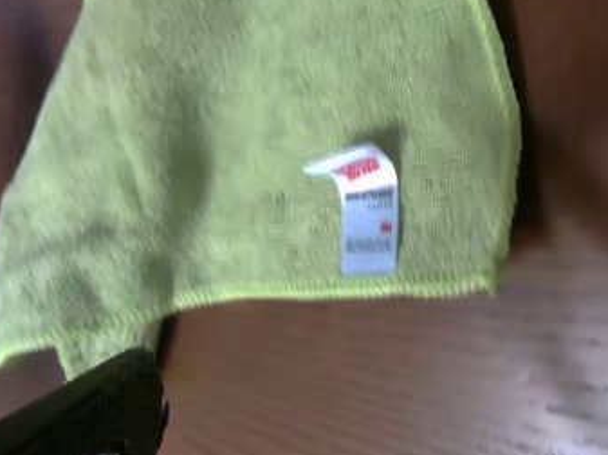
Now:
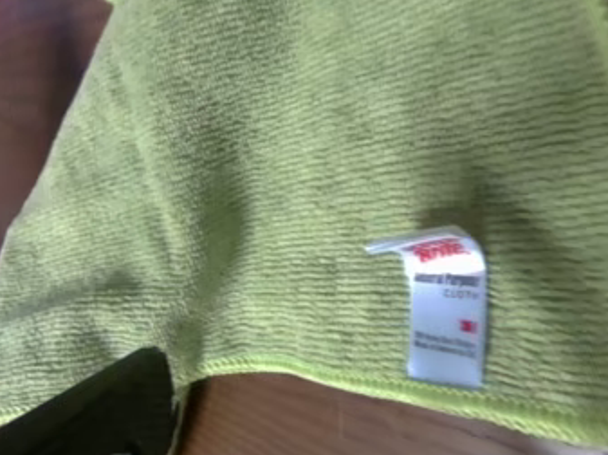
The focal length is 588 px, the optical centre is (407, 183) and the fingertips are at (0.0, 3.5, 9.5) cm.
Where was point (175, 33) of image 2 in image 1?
[147, 11]
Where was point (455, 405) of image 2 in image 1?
[377, 289]
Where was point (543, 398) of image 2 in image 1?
[437, 268]
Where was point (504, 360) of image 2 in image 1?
[411, 248]
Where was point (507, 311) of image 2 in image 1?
[414, 212]
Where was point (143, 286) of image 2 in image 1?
[118, 230]
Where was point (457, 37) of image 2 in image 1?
[373, 6]
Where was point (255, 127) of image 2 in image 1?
[215, 90]
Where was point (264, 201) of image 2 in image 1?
[224, 153]
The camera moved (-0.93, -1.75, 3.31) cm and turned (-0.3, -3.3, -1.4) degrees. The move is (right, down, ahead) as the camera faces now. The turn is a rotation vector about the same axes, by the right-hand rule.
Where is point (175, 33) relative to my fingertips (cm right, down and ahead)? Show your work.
Match in image 1: (147, 11)
Lens distortion: small
Without the rotation = (147, 11) rotated by (0.3, 3.3, 1.4) degrees = (190, 6)
Shift in y = 6 - 33 = -27 px
Pixels from centre = 6 - 183 = -177 px
Depth = (focal length × move down - pixels from centre × move ahead) / shift = (588 × (-1.75) - (-177) × 3.31) / (-27) = (-1029 - (-585.87)) / (-27) = -443.13 / (-27) = 16.4 cm
Right of the camera = (x - centre x) × depth / focal length = (175 - 407) × 16.4 / 588 = -6.5 cm
Down from the camera = (y - centre y) × depth / focal length = (33 - 183) × 16.4 / 588 = -4.2 cm
From the fingertips = (right, down, depth) - fingertips = (-6.5, -4.2, 16.4) - (0.0, 3.5, 9.5) = (-6.5, -7.7, 6.9) cm
Would the fingertips close on that exact spot? no
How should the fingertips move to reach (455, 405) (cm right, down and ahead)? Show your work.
Match in image 1: (377, 289)
Lens distortion: small
Without the rotation = (377, 289) rotated by (0.3, 3.3, 1.4) degrees = (408, 285)
Shift in y = 285 - 405 = -120 px
Pixels from centre = 285 - 183 = 102 px
Depth = (focal length × move down - pixels from centre × move ahead) / shift = (588 × (-1.75) - 102 × 3.31) / (-120) = (-1029 - 337.62) / (-120) = -1366.62 / (-120) = 11.4 cm
Right of the camera = (x - centre x) × depth / focal length = (455 - 407) × 11.4 / 588 = 0.9 cm
Down from the camera = (y - centre y) × depth / focal length = (405 - 183) × 11.4 / 588 = 4.3 cm
From the fingertips = (right, down, depth) - fingertips = (0.9, 4.3, 11.4) - (0.0, 3.5, 9.5) = (0.9, 0.8, 1.9) cm
Would the fingertips close on that exact spot? maybe
